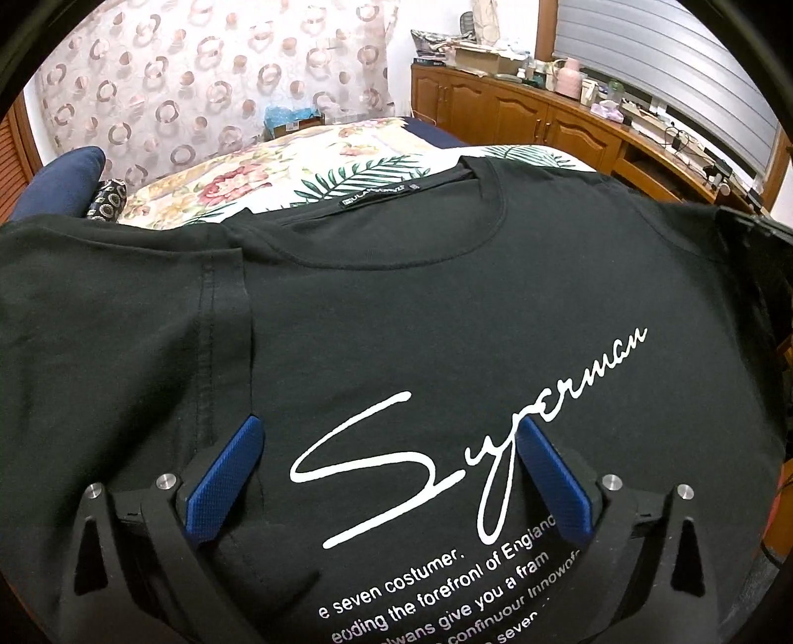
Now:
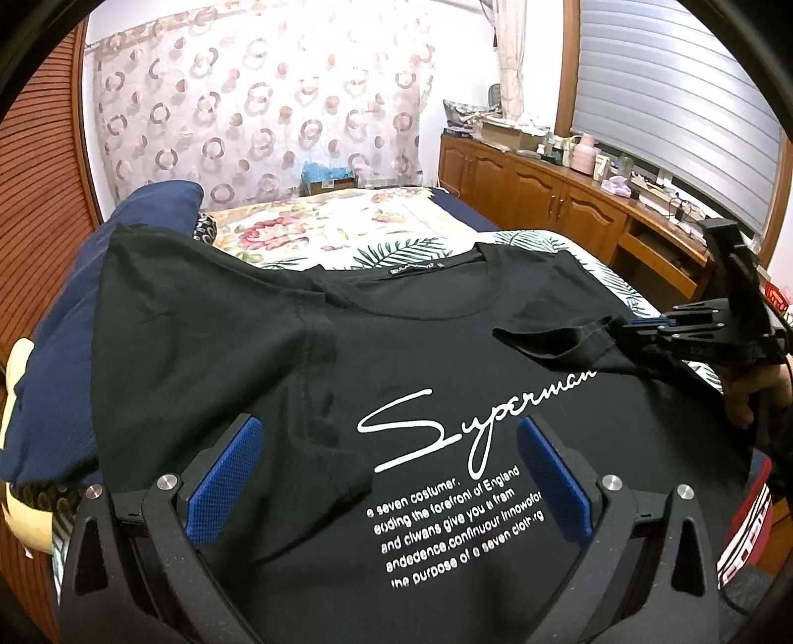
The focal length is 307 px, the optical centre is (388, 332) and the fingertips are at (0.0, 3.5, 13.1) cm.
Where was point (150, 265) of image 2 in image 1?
[5, 274]
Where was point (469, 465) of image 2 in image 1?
[479, 522]
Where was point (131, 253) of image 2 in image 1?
out of view
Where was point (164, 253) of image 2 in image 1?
[23, 252]
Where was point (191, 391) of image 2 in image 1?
[51, 451]
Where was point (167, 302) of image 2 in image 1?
[20, 323]
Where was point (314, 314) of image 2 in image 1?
[227, 283]
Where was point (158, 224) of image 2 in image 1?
[30, 214]
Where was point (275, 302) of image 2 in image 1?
[173, 276]
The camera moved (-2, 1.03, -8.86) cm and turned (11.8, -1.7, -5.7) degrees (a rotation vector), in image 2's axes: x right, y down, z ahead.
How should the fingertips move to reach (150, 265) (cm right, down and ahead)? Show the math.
In image 1: (5, 274)
Lens distortion: too large to triangulate
Depth: about 14.6 cm
Right of the camera: about -15.0 cm
Down from the camera: about -4.2 cm
Offset = (right, down, depth) - fingertips = (-15.0, -4.2, 14.6) - (0.0, 3.5, 13.1) = (-15.0, -7.7, 1.5) cm
Between the fingers? no
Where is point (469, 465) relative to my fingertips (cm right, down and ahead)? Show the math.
In image 1: (479, 522)
Lens distortion: too large to triangulate
Depth: about 16.2 cm
Right of the camera: about 4.7 cm
Down from the camera: about 7.7 cm
Offset = (right, down, depth) - fingertips = (4.7, 7.7, 16.2) - (0.0, 3.5, 13.1) = (4.7, 4.2, 3.1) cm
Between the fingers? no
